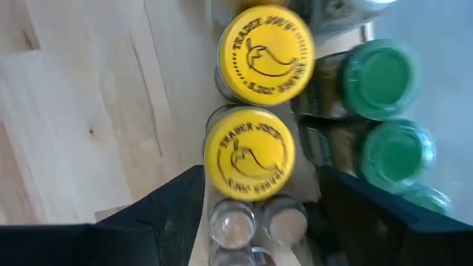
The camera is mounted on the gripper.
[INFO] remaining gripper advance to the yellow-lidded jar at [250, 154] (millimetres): 15
